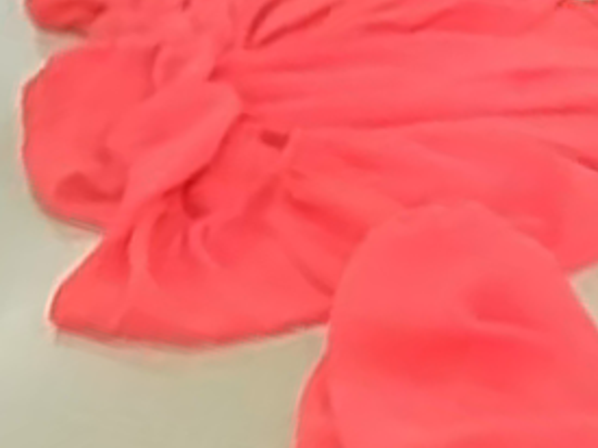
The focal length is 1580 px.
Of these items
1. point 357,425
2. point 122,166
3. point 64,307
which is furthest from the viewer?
point 122,166

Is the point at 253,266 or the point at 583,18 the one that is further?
the point at 583,18

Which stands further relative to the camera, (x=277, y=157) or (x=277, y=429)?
(x=277, y=157)

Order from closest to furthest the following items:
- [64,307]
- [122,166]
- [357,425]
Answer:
[357,425] < [64,307] < [122,166]

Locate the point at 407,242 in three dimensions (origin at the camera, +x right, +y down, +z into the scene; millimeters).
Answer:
(48, 8, 691)

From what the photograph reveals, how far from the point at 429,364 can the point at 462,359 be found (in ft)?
0.047

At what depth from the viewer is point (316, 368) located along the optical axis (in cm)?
68.6

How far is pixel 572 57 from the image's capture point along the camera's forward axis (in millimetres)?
840

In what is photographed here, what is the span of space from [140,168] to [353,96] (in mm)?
115

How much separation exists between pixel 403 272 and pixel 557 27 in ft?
0.834

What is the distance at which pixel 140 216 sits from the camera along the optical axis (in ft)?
2.561

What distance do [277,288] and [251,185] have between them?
69mm

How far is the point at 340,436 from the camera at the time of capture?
0.638 meters

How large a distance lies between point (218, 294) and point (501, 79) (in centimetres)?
19.8

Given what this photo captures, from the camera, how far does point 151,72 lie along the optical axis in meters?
0.860

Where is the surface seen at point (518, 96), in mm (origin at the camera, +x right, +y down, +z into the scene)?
(114, -66, 812)

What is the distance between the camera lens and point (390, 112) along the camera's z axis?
798mm

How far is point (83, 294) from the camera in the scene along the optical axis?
74.2cm

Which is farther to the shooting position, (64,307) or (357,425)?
(64,307)

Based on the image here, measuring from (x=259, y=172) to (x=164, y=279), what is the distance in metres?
0.080

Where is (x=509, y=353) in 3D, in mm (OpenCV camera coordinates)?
(88, 54, 662)

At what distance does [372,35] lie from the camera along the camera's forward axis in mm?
868

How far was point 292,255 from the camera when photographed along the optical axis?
0.755m
